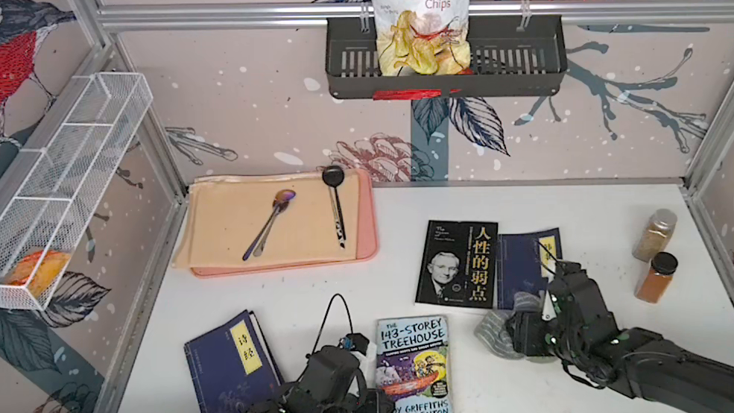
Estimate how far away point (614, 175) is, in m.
1.281
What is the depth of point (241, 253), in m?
1.107
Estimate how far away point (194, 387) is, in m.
0.903
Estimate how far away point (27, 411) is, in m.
0.808
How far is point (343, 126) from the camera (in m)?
1.171
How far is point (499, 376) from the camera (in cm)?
91.8
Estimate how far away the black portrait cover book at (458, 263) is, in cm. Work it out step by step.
Opposite edges: (421, 261), (496, 265)
True size ≈ 14.8 cm
Apparent size = √((496 − 421)² + (265 − 261)²) = 75 px
Focal length ≈ 540 px
Depth = focal length × true size / apparent size = 540 × 14.8 / 75 = 106.6 cm
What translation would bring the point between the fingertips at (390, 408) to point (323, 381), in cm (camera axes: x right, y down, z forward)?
-7.9, -9.7, -19.2
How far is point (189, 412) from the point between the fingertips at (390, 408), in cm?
33.5
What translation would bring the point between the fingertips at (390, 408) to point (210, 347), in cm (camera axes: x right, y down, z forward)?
-31.8, -8.3, 7.2
